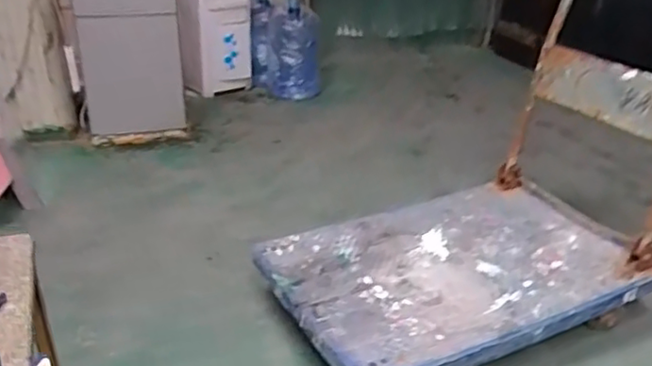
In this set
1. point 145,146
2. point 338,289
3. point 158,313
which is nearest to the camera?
point 338,289

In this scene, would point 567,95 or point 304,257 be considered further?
point 567,95

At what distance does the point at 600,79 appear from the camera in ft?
5.56

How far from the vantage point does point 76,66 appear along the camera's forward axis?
243.2 cm

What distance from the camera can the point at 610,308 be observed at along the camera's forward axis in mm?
1464

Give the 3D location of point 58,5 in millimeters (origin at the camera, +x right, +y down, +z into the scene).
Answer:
(-953, -631, 2314)

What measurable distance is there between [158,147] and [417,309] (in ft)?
4.54

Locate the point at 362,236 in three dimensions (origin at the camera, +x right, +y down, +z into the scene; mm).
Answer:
(100, 145, 1696)

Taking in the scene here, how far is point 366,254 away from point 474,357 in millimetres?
414

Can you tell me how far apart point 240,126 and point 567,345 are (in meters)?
1.60

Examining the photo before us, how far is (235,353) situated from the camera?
1.46 m

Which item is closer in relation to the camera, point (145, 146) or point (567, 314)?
point (567, 314)

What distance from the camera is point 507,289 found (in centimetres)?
150.6

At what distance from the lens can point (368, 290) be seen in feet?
4.85

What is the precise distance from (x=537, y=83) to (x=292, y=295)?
3.099ft

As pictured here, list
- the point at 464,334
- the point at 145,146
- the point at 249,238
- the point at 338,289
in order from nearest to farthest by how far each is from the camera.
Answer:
the point at 464,334, the point at 338,289, the point at 249,238, the point at 145,146

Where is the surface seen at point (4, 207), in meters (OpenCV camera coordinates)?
(-1.016, 0.079, 2.013)

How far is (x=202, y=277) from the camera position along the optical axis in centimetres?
190.8

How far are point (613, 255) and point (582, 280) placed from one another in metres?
0.14

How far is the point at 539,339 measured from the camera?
138.2cm

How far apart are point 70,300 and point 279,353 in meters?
0.58

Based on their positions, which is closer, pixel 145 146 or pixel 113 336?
pixel 113 336

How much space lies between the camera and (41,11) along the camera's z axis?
2302mm
